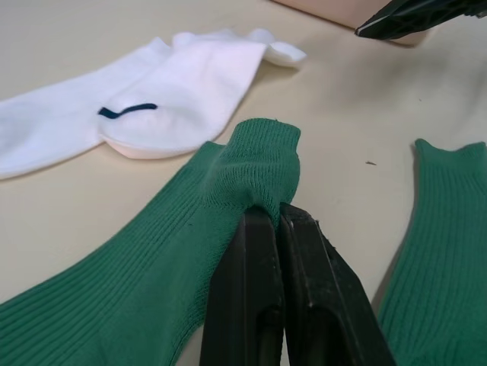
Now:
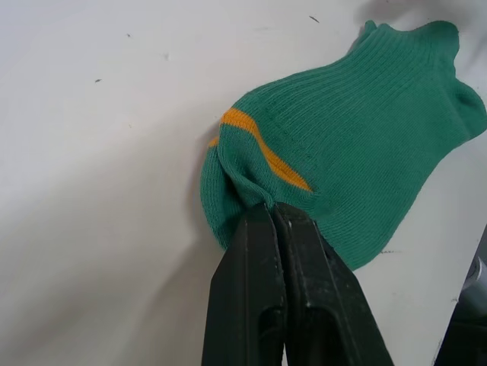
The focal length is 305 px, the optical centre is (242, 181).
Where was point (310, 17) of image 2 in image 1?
[371, 165]
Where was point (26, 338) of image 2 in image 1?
out of view
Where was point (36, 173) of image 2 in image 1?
out of view
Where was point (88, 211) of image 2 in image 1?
out of view
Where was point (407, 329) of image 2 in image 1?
out of view
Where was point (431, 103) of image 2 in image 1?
out of view
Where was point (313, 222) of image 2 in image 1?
on the gripper
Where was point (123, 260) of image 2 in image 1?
out of view
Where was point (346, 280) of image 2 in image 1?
on the gripper
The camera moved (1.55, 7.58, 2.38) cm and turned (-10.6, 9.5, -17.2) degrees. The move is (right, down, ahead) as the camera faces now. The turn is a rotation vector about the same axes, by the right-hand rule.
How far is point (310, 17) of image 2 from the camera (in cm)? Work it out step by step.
Same point in image 1: (371, 165)
Lens distortion: small
Corrected for the turn = (371, 165) rotated by (10.6, -9.5, 17.2) degrees = (324, 141)
Shift in y = 141 - 17 = 124 px
Pixels from centre = 141 - 181 = -40 px
Depth = (focal length × move down - pixels from centre × move ahead) / shift = (305 × 7.58 - (-40) × 2.38) / 124 = (2311.9 - (-95.2)) / 124 = 2407.1 / 124 = 19.4 cm
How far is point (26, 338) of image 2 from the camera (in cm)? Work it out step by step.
Same point in image 1: out of view, so can't triangulate
Depth ≈ 7.6 cm
